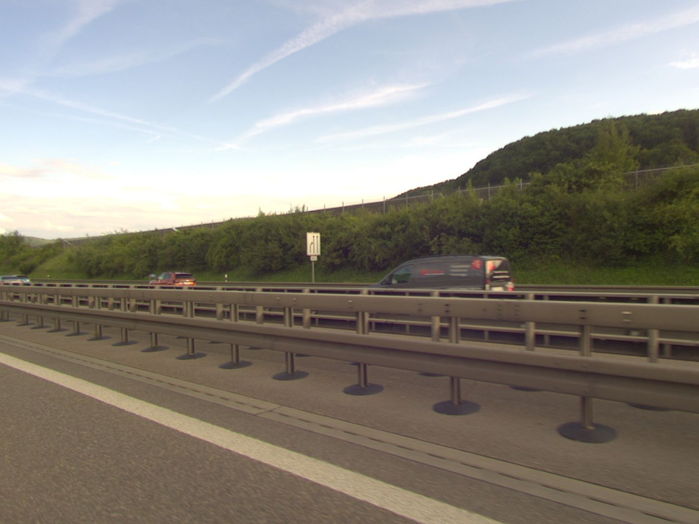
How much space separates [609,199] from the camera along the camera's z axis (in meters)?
26.9

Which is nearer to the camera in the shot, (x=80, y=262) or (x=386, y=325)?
(x=386, y=325)

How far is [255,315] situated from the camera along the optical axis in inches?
390

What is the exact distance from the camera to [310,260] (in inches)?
1664

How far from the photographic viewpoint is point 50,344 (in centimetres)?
1134

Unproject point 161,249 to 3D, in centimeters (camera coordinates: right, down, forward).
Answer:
(-2209, -144, 6018)

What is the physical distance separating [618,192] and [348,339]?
24.9 metres

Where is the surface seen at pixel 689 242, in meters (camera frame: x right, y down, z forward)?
(16.24, -0.88, 23.17)

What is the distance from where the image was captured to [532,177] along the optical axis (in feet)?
107

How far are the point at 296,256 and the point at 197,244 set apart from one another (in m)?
16.0

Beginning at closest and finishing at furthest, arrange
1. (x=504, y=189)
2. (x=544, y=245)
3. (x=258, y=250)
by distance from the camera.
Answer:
1. (x=544, y=245)
2. (x=504, y=189)
3. (x=258, y=250)

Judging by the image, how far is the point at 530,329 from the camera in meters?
5.98

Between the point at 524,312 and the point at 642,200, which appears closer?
the point at 524,312

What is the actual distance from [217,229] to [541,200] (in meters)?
35.6

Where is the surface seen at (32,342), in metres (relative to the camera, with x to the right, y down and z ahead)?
(-7.26, 1.80, 11.86)

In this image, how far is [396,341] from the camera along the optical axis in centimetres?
1010

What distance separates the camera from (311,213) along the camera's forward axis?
52745 millimetres

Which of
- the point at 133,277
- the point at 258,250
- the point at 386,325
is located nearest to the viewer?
the point at 386,325

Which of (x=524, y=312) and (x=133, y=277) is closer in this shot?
(x=524, y=312)

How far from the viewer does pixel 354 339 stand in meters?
10.5

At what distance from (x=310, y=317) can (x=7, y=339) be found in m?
8.62

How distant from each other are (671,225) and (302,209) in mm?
32016

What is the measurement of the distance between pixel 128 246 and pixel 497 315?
235 ft
